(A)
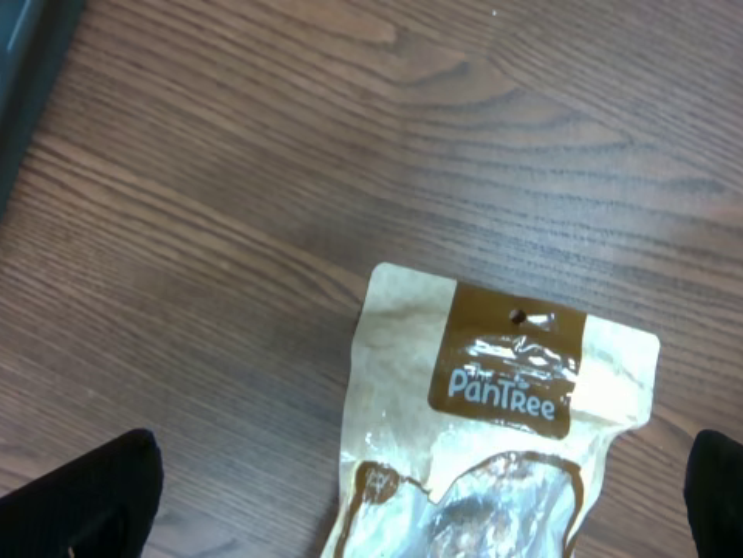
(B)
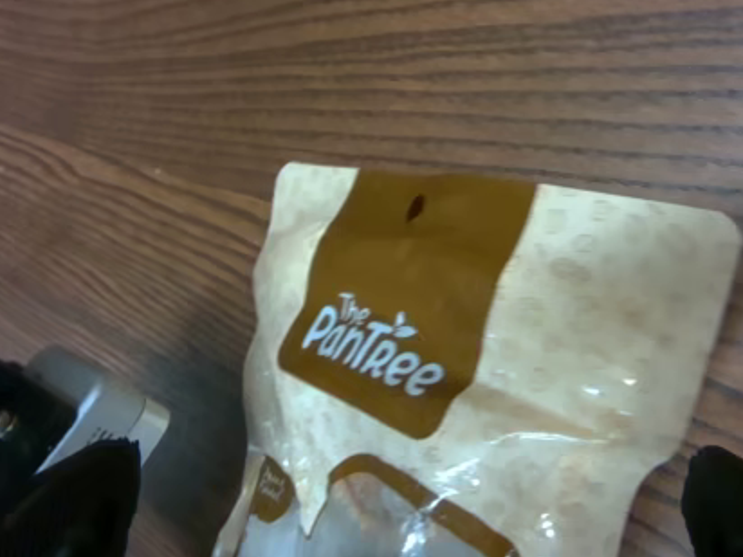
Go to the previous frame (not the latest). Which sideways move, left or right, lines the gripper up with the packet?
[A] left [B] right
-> [B]
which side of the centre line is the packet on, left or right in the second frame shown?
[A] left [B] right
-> [B]
